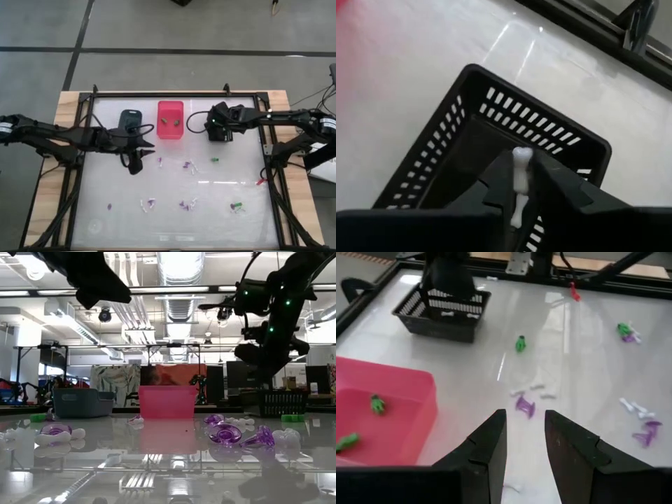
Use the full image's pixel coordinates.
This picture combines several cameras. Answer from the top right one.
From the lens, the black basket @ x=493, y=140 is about 0.189 m away.
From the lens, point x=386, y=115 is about 0.180 m away.
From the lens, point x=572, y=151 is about 0.171 m away.
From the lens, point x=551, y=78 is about 0.220 m away.
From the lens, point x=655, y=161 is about 0.221 m away.
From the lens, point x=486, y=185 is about 0.071 m away.
